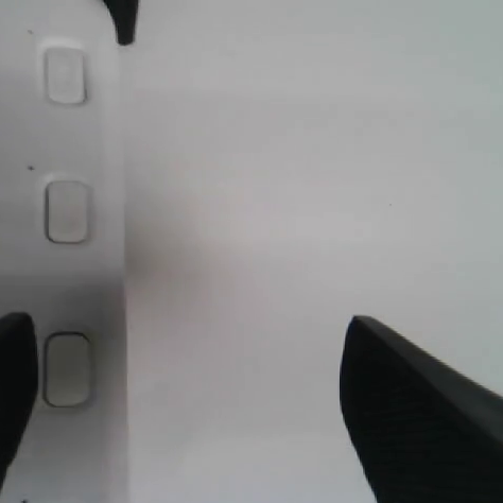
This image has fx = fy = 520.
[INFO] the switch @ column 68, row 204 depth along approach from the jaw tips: 4 centimetres
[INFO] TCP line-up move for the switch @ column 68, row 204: Left: 3 centimetres / up: 3 centimetres
